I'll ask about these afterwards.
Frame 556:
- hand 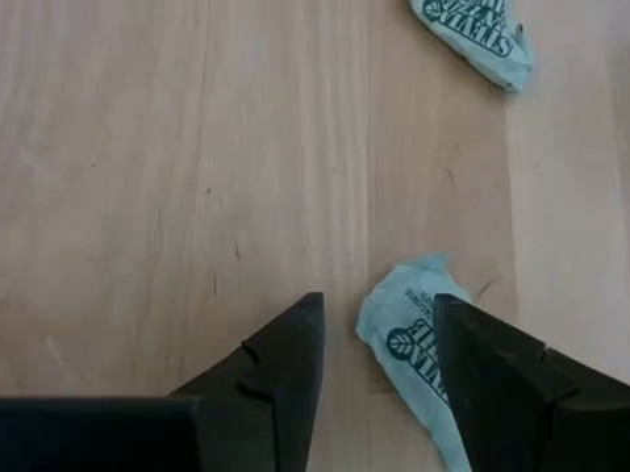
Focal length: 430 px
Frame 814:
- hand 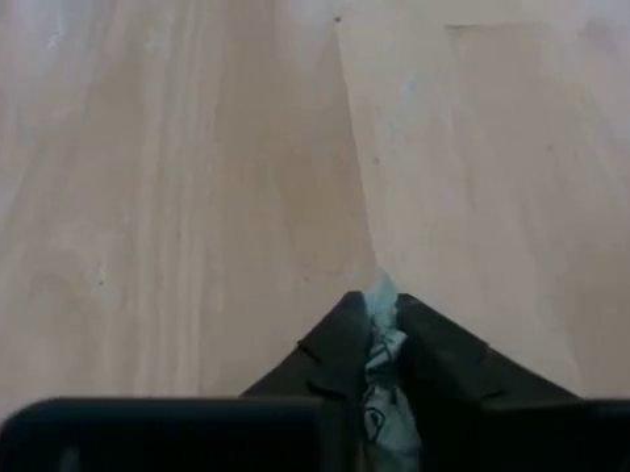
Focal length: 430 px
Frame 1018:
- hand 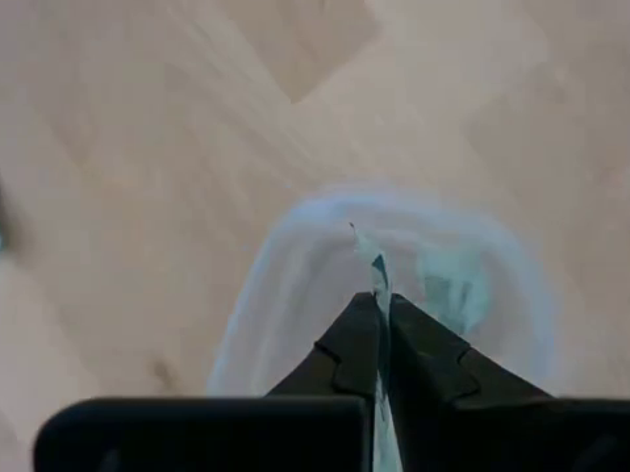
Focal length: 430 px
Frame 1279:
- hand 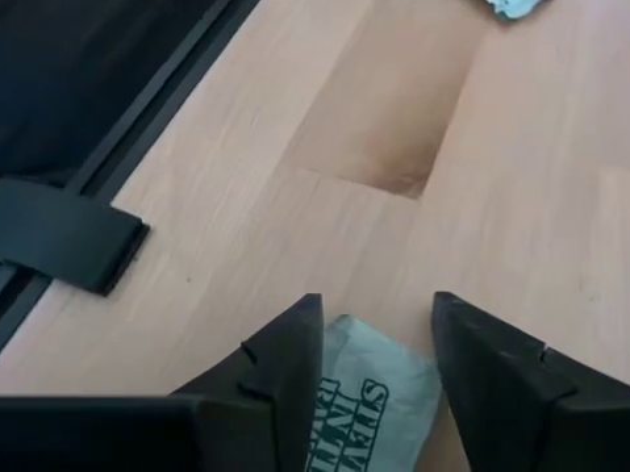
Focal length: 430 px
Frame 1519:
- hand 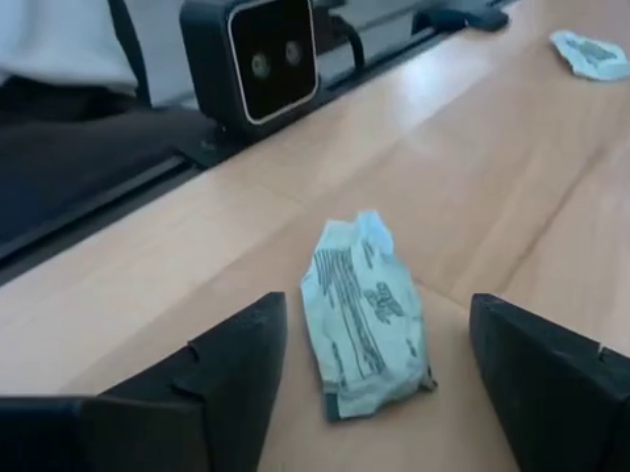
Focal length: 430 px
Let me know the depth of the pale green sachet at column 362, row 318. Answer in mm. 106 mm.
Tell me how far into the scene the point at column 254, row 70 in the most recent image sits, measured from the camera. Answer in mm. Close to 155 mm.
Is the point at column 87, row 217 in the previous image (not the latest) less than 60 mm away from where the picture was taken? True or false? False
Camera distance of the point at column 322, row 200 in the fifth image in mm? Roughly 147 mm from the viewpoint.
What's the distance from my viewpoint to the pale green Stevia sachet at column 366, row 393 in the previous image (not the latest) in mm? Estimated at 95 mm.
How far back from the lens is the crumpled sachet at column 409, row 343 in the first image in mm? The crumpled sachet at column 409, row 343 in the first image sits about 111 mm away.
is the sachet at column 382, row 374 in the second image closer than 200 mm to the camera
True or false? True
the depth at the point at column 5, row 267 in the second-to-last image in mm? Around 121 mm.
